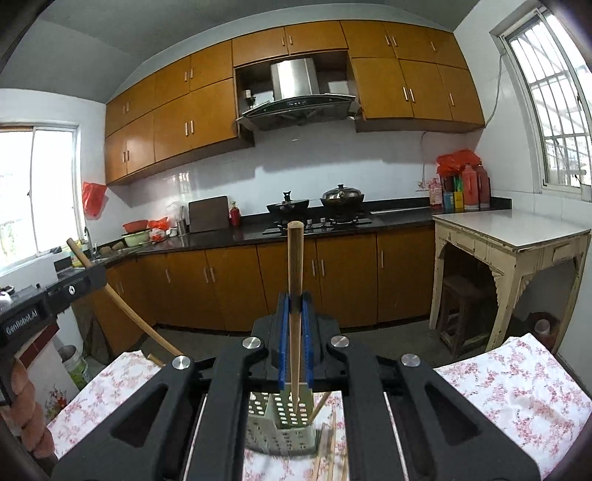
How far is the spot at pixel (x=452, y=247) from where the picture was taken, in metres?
Around 1.238 m.
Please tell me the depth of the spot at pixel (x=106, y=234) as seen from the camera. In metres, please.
Around 1.777 m.
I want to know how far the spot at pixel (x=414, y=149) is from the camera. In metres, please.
Around 1.705 m.
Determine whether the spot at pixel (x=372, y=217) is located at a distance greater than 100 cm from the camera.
Yes.
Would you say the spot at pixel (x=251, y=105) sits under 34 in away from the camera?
No.
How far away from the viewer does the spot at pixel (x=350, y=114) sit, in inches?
Around 63.6 in.
